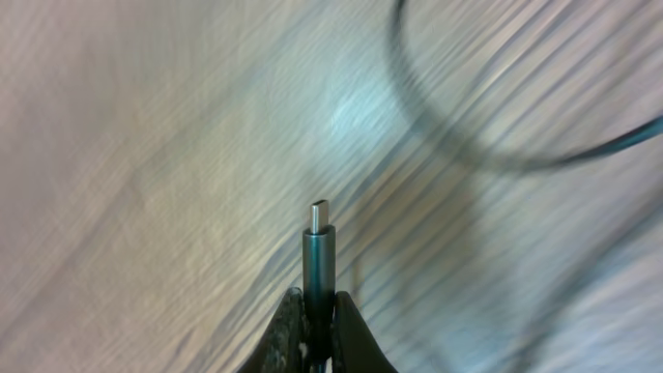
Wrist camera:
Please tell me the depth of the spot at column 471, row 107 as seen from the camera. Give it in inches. 7.2 in
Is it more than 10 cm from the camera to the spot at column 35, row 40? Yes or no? yes
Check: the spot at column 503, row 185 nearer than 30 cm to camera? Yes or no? yes
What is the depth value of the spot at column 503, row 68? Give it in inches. 7.0 in
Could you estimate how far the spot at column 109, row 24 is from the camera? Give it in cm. 21.6 cm
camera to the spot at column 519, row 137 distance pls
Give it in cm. 17.9 cm
